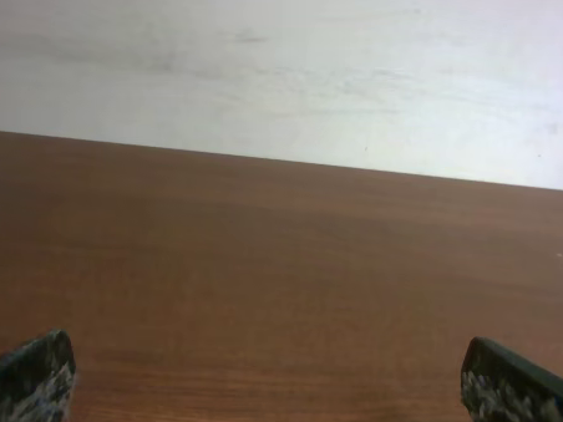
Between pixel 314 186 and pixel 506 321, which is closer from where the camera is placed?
pixel 506 321

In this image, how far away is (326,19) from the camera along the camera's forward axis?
531 millimetres

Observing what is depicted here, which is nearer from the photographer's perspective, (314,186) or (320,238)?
(320,238)

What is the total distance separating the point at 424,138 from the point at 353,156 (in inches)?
4.25

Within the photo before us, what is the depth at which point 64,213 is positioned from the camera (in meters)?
0.441

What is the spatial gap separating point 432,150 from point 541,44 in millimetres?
191

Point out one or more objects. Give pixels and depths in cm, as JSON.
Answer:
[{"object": "plain white wall", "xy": [312, 62], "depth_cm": 56.0}]

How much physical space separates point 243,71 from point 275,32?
0.068 meters

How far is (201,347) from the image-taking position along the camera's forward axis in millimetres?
304

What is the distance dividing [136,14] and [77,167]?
219 mm

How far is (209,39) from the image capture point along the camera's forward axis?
0.546m

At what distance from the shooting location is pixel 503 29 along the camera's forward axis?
1.747 ft

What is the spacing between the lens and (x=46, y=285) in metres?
0.341

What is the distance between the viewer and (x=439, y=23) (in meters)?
0.530

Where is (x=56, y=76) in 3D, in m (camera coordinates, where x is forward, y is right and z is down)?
(0.575, -0.324, -0.194)

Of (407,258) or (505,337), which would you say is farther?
(407,258)

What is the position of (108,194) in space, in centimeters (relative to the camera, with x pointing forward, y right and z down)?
(48.7, -20.9, -2.0)

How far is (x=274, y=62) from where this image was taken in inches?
22.06
